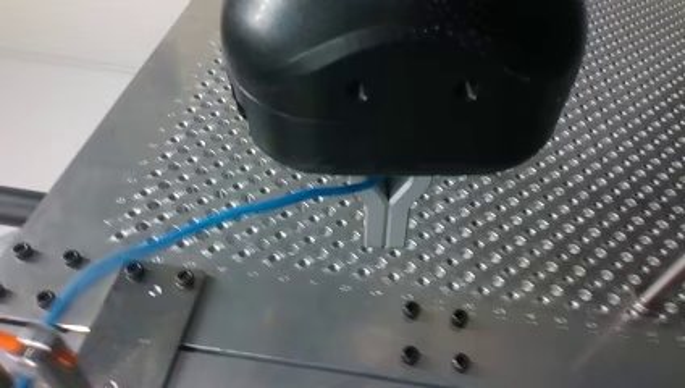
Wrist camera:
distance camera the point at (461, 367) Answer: 28.3 centimeters
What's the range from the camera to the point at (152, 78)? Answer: 44.2 centimeters
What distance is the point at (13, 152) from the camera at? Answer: 125.5 centimeters
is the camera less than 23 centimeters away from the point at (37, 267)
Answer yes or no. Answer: no
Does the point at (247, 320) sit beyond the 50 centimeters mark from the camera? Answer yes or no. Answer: no
